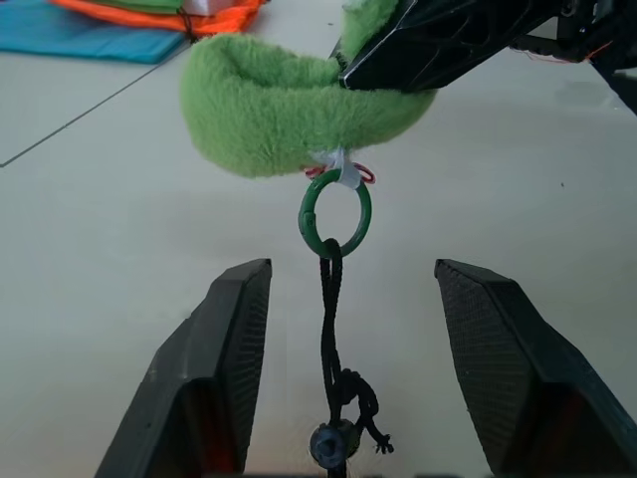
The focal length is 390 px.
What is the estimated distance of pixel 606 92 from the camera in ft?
1.14

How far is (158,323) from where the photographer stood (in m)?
0.14

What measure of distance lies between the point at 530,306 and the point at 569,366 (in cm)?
1.3

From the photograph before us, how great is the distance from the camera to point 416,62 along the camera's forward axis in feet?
0.34

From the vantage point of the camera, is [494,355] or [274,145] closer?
[494,355]

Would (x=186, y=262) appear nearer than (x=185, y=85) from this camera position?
No

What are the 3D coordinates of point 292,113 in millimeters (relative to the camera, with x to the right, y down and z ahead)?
(-7, -34, 104)

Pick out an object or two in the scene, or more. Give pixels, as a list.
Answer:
- small green ring [336,214]
- dark cord [330,318]

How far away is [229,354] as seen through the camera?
65 millimetres

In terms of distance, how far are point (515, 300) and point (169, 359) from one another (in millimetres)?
62

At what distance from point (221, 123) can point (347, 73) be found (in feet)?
0.12

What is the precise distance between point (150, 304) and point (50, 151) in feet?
0.46

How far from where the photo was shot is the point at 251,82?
0.10 meters

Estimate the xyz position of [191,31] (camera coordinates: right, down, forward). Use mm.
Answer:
(-121, -203, 375)

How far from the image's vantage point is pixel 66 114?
0.26 meters

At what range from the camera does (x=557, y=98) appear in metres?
0.33

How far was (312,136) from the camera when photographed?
4.19 inches

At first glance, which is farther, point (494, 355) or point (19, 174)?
point (19, 174)
